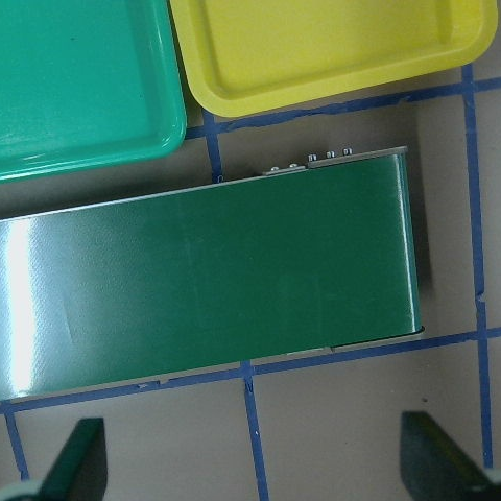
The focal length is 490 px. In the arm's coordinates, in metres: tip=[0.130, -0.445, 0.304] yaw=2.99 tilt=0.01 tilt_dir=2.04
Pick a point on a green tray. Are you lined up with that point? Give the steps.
Green tray: at (4, 89)
Going straight down, the gripper lands at: (227, 286)
Offset right in the image ~ -0.193 m
Offset up in the image ~ 0.172 m
Image right, in the arm's axes = (cos(yaw), sin(yaw)) = (cos(2.99), sin(2.99)) = (-0.989, 0.151)
Image up, in the arm's axes = (-sin(yaw), cos(yaw)) = (-0.151, -0.989)
Move = offset right * image right + offset up * image up = -0.193 * (-0.989, 0.151) + 0.172 * (-0.151, -0.989) = (0.165, -0.199) m
Target = tip + move = (0.130, -0.445) + (0.165, -0.199) = (0.295, -0.644) m
Length of the move = sqrt(0.165**2 + (-0.199)**2) = 0.259 m
Lined up (within 0.02 m)? 0.259 >= 0.02, so no
